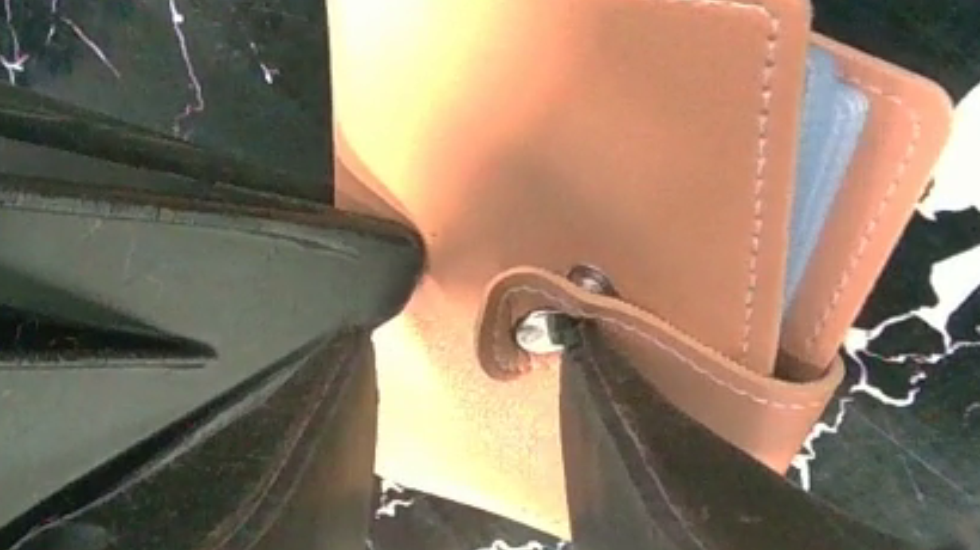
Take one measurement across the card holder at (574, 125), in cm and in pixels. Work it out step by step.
Physical size ~ 7.7 cm
Edges: (335, 166), (863, 300)
Size in the image = sqrt((863 - 335)**2 + (300 - 166)**2) = 545 px
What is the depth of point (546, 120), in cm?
12.8
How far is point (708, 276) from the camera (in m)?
0.13
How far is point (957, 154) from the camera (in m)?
0.12
